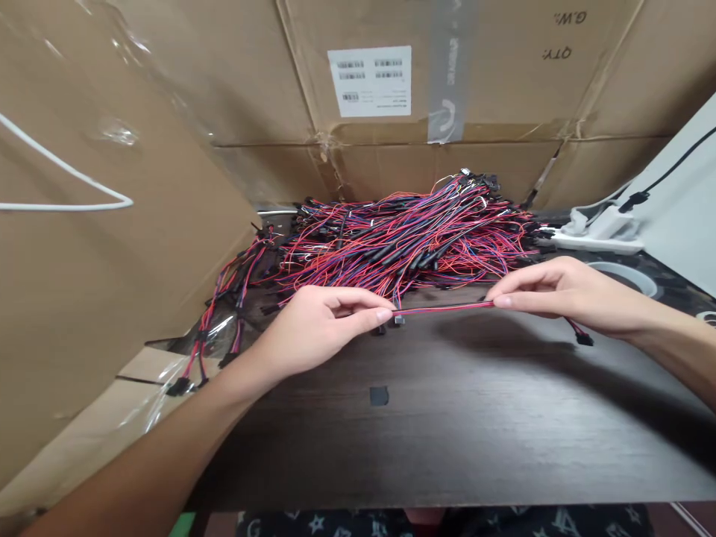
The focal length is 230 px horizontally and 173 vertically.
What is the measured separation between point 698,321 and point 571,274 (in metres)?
0.079

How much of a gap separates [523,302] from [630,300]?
0.065m

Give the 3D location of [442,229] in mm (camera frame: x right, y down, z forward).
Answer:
(111, -67, 291)

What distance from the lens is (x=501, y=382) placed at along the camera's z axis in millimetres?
210

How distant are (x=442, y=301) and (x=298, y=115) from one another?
16.21 inches

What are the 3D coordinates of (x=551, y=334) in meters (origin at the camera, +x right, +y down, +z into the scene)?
(0.221, 0.100, 0.235)

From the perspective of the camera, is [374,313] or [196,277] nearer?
[374,313]

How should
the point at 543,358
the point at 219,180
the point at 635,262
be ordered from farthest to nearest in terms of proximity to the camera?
the point at 219,180, the point at 635,262, the point at 543,358

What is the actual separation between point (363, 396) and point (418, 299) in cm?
15.4

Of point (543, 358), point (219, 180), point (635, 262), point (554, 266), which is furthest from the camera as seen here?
point (219, 180)

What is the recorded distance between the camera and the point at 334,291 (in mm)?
189

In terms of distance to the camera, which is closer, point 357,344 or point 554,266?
point 554,266

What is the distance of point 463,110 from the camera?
0.958 feet

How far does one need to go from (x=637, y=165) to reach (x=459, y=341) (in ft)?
1.583

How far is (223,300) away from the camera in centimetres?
36.2

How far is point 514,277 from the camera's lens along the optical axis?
0.610ft

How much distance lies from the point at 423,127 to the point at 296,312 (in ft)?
1.208

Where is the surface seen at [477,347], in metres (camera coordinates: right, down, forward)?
(0.134, 0.117, 0.242)

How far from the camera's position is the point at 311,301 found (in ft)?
0.597

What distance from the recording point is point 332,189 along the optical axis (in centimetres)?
47.0

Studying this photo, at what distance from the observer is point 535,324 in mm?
247

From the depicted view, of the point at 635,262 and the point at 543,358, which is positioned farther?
the point at 635,262

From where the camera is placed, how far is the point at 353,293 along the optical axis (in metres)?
0.196
